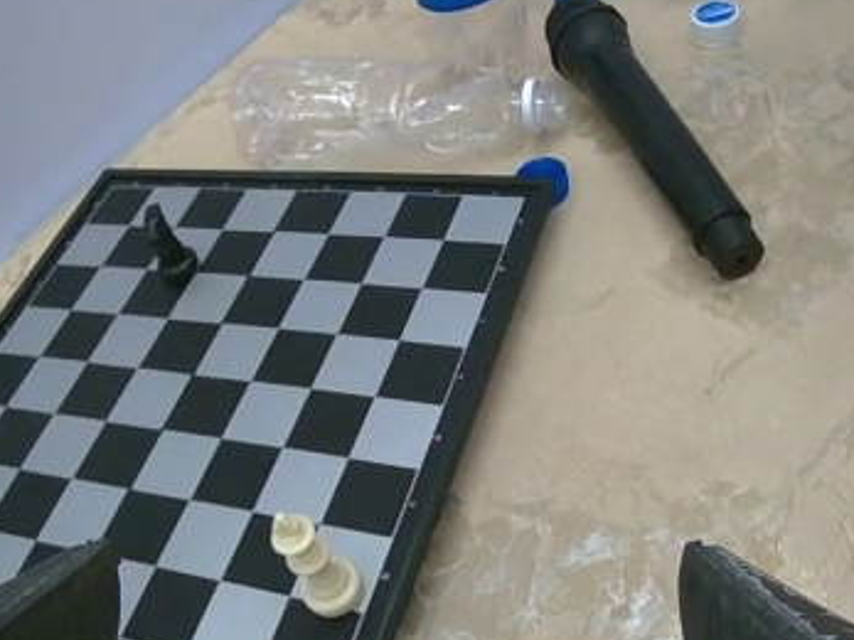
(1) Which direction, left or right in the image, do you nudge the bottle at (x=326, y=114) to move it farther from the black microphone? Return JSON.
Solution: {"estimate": "left"}
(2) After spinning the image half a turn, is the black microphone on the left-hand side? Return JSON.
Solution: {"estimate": "yes"}
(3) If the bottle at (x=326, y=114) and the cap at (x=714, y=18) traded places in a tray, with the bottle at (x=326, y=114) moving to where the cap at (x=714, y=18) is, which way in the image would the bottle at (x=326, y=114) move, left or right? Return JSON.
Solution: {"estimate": "right"}
